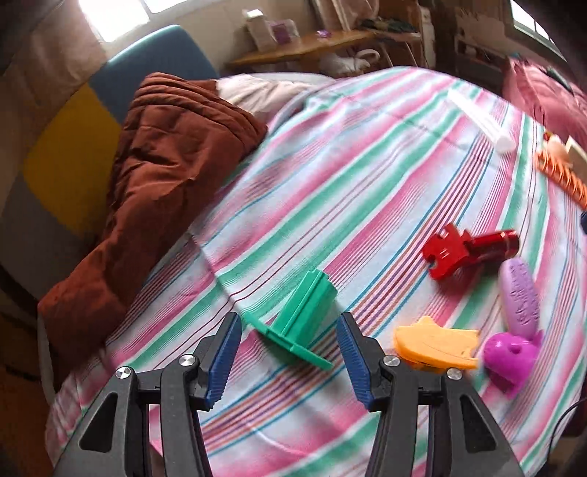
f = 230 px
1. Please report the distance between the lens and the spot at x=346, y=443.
11.9 cm
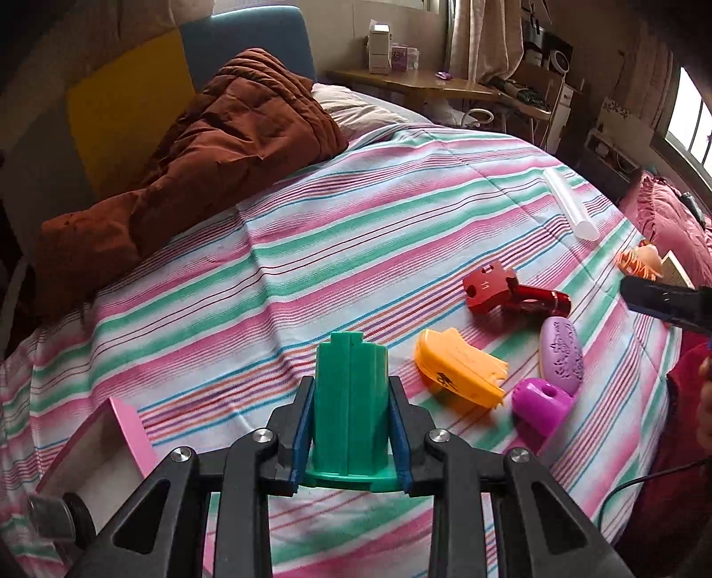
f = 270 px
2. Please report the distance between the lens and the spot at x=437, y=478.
6.3 cm
